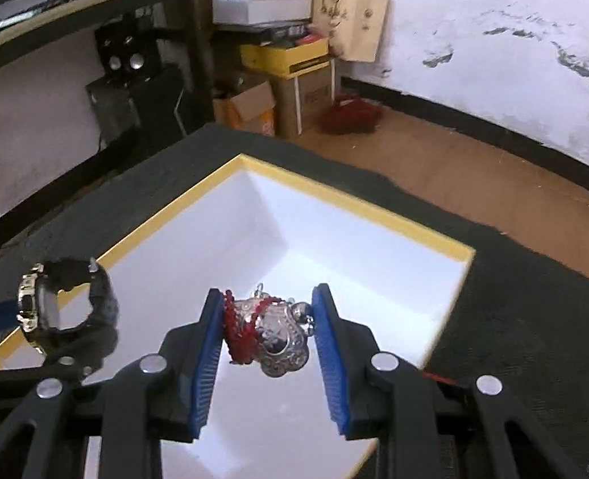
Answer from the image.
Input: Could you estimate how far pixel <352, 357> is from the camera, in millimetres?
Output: The camera is 87 mm from pixel <352, 357>.
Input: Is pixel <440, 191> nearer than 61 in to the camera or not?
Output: Yes.
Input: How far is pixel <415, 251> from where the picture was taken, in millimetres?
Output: It's 275 mm away.
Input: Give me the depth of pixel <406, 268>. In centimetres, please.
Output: Its depth is about 30 cm.
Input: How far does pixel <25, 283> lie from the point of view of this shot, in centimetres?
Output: Pixel <25, 283> sits about 16 cm away.
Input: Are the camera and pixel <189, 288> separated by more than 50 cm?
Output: No.
